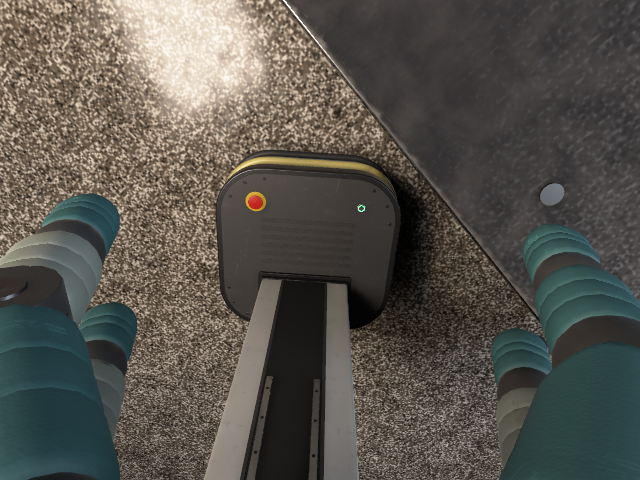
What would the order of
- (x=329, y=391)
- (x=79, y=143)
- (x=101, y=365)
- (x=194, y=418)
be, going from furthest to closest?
(x=194, y=418) → (x=79, y=143) → (x=329, y=391) → (x=101, y=365)

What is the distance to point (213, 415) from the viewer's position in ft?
5.248

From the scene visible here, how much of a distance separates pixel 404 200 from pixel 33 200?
110.1 centimetres

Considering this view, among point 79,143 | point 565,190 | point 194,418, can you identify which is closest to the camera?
point 565,190

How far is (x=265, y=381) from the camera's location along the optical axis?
71.0 centimetres

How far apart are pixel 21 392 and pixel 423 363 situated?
4.996ft

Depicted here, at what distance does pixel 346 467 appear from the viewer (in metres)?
0.575

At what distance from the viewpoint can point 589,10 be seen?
1.065 ft

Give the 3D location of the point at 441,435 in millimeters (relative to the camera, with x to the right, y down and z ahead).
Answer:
(479, 770, 1614)

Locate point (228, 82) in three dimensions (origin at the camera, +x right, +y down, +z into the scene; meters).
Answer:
(-0.237, -0.408, 1.062)

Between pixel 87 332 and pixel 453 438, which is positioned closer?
pixel 87 332

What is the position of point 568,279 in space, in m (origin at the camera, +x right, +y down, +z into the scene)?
(0.053, 0.008, 0.088)

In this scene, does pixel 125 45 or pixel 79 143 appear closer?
pixel 125 45

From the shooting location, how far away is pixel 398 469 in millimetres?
1710

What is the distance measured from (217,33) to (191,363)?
42.90 inches

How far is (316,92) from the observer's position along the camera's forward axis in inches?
42.01

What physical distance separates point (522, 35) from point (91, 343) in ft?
1.221

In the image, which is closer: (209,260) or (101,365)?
(101,365)

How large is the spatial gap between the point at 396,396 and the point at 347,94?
1.090 metres

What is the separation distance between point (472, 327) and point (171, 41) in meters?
1.240

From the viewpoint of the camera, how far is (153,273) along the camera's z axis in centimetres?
132.2

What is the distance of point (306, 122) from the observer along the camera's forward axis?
1.101m

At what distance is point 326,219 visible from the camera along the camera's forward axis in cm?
95.7
